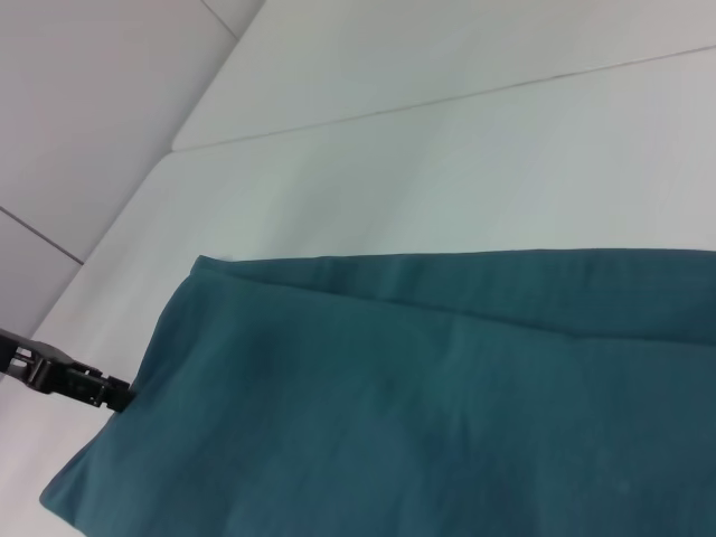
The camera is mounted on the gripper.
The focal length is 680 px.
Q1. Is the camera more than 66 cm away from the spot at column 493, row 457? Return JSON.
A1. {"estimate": false}

